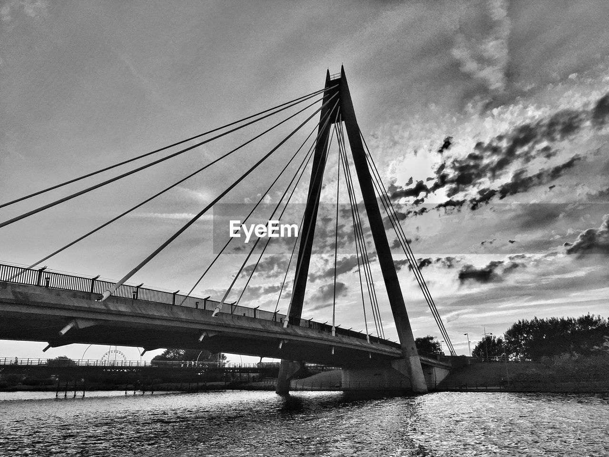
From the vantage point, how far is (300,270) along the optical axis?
171 ft

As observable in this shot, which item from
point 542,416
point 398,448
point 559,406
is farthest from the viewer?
point 559,406

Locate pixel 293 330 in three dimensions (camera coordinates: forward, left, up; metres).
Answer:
(39.31, 0.97, -9.21)

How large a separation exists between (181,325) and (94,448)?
903 centimetres

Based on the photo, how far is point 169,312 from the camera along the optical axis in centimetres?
2820

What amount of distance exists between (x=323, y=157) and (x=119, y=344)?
30.0 metres

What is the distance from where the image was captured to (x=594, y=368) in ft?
234

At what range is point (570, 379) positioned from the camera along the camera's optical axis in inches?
2591

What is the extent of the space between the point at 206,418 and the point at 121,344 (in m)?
9.11

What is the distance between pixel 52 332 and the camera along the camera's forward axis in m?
27.6

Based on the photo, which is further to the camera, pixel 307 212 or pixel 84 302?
pixel 307 212

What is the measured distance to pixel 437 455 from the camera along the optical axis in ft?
64.3

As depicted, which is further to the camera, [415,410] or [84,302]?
[415,410]

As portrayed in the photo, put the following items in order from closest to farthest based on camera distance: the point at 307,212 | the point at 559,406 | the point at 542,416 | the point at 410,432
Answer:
the point at 410,432, the point at 542,416, the point at 559,406, the point at 307,212

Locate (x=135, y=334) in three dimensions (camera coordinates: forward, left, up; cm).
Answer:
(3117, 1212, -764)

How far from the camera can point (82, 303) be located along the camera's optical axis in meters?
23.1

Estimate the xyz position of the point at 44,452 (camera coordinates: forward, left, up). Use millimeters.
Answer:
(20328, 12165, -10515)

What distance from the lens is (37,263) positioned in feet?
74.3

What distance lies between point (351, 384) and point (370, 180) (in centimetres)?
3960

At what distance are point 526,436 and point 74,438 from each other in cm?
2551

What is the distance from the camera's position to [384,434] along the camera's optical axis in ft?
82.6

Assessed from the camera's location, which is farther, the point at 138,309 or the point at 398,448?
the point at 138,309

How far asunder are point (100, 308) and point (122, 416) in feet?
61.6
